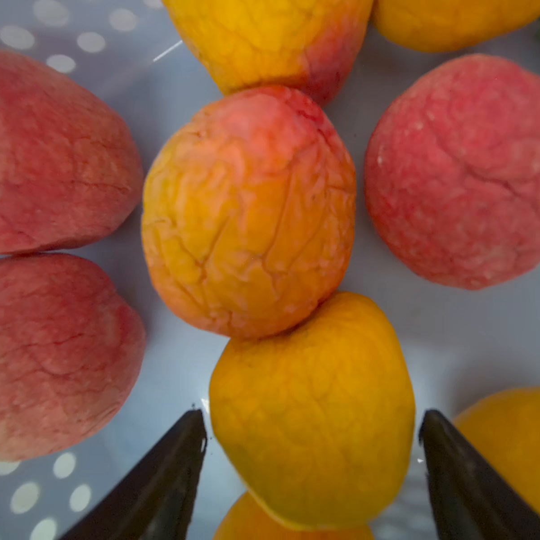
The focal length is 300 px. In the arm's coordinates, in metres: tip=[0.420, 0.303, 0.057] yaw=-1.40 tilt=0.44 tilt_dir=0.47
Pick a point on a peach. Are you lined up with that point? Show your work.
Peach: pixel (15, 351)
Where the gripper would land: (311, 431)
Offset right in the picture ≈ -0.081 m
Offset up in the picture ≈ 0.026 m
Picture right, in the arm's axes = (cos(yaw), sin(yaw)) = (cos(-1.40), sin(-1.40)) = (0.170, -0.985)
Picture up, in the arm's axes = (-sin(yaw), cos(yaw)) = (0.985, 0.170)
Move = offset right · picture right + offset up · picture up = -0.081 · (0.170, -0.985) + 0.026 · (0.985, 0.170) = (0.012, 0.084) m
Goal = tip + move = (0.420, 0.303) + (0.012, 0.084) = (0.432, 0.387) m
Length of the move = √(0.012² + 0.084²) = 0.085 m
Lined up (within 0.02 m)? 0.085 ≥ 0.02, so no
